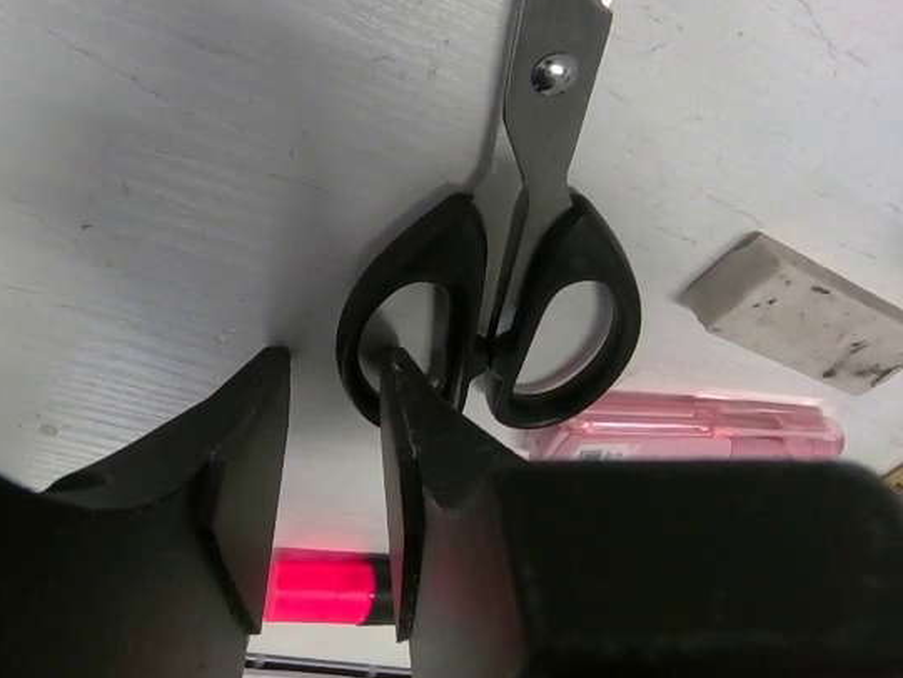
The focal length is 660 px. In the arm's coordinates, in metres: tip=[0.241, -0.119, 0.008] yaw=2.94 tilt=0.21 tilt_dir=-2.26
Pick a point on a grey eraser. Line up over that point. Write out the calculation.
Grey eraser: pixel (771, 301)
Spot straight below the gripper: (332, 360)
Error right in the image: about 0.088 m
Error up in the image: about 0.022 m
Image right, in the arm's axes = (cos(yaw), sin(yaw)) = (cos(2.94), sin(2.94)) = (-0.980, 0.200)
Image up, in the arm's axes = (-sin(yaw), cos(yaw)) = (-0.200, -0.980)
Move = error right * image right + error up * image up = 0.088 * (-0.980, 0.200) + 0.022 * (-0.200, -0.980) = (-0.091, -0.004) m
New position = tip + move = (0.241, -0.119) + (-0.091, -0.004) = (0.150, -0.123) m
Distance to move = sqrt((-0.091)^2 + (-0.004)^2) = 0.091 m
Already lined up (within 0.02 m)? 0.091 >= 0.02, so no
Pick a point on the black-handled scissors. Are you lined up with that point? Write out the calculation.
Black-handled scissors: pixel (559, 246)
Spot straight below the gripper: (332, 360)
Error right in the image: about 0.043 m
Error up in the image: about 0.034 m
Image right, in the arm's axes = (cos(yaw), sin(yaw)) = (cos(2.94), sin(2.94)) = (-0.980, 0.200)
Image up, in the arm's axes = (-sin(yaw), cos(yaw)) = (-0.200, -0.980)
Move = error right * image right + error up * image up = 0.043 * (-0.980, 0.200) + 0.034 * (-0.200, -0.980) = (-0.049, -0.025) m
New position = tip + move = (0.241, -0.119) + (-0.049, -0.025) = (0.192, -0.144) m
Distance to move = sqrt((-0.049)^2 + (-0.025)^2) = 0.055 m
Lined up (within 0.02 m)? 0.055 >= 0.02, so no
